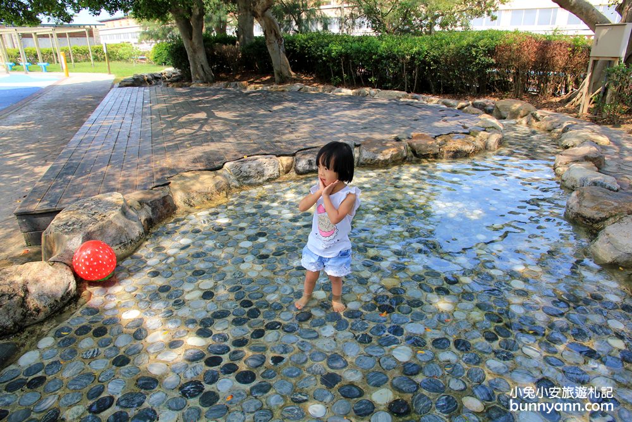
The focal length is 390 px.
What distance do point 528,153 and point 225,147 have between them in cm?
478

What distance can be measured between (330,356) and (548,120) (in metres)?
7.64

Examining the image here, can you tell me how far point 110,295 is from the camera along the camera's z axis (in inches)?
115

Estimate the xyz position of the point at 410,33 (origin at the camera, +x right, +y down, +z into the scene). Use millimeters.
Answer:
(4497, -8423, 18672)

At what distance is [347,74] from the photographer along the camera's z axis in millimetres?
12367

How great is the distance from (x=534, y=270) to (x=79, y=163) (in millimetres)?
5329

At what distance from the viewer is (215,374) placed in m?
2.18

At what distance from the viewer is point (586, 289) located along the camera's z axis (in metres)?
2.87

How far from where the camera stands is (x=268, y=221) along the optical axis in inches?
160

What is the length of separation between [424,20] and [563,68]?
11.3 metres

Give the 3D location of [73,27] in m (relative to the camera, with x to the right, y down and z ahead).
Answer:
(-16.62, -12.57, 26.91)

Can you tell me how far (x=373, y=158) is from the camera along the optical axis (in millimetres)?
5652

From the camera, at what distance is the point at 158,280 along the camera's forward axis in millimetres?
3080

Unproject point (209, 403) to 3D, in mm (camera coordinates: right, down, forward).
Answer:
(-542, 980, 1995)

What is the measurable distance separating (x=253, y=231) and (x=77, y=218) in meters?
1.51

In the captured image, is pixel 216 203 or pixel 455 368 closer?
pixel 455 368

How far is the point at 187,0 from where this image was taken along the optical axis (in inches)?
405

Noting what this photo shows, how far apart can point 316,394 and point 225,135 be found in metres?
5.09

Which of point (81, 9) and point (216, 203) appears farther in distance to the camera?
point (81, 9)

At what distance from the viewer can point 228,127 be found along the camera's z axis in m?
7.02

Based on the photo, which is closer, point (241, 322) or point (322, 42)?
point (241, 322)

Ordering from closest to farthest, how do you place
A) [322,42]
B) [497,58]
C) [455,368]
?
1. [455,368]
2. [497,58]
3. [322,42]

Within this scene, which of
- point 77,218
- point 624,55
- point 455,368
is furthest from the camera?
point 624,55
